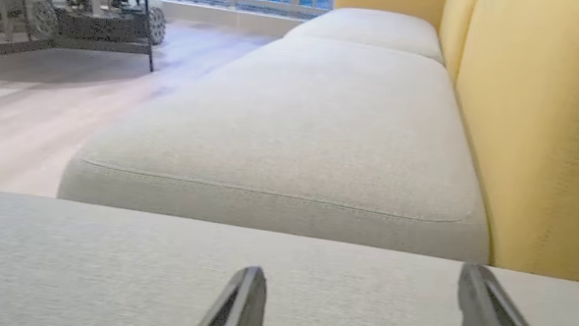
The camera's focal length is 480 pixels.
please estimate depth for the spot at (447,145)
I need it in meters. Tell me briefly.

From the lens, the spot at (447,145) is about 0.781 meters away.

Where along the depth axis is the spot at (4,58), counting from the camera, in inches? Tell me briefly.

The range from the camera to the spot at (4,58) is 98.6 inches.

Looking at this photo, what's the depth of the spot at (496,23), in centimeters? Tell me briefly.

The distance between the lens and the spot at (496,23) is 99.8 centimeters.

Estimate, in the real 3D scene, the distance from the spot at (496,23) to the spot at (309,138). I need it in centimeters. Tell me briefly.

A string stretched from the spot at (496,23) to the spot at (309,138) would measure 55.8 centimeters.

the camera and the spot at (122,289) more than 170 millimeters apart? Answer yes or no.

Yes.

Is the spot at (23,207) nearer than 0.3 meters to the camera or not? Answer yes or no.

No.

